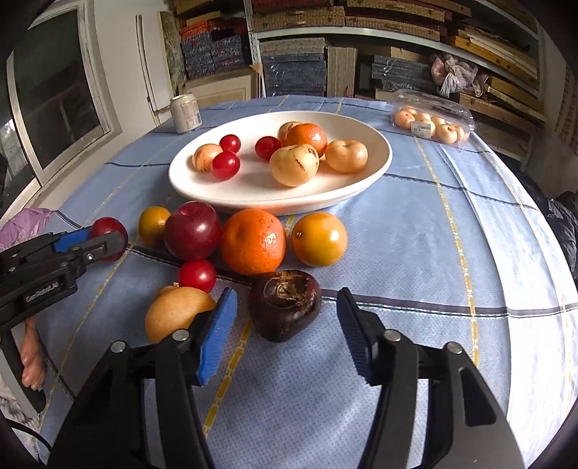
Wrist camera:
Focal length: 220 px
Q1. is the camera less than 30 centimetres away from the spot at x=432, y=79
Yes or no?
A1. no

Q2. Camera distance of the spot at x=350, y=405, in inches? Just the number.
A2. 3.6

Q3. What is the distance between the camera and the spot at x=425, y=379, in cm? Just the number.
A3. 9.2

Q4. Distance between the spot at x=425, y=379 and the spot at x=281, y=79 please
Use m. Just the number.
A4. 1.481

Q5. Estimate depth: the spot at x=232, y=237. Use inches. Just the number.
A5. 5.4

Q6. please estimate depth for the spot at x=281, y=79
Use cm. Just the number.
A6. 111.8

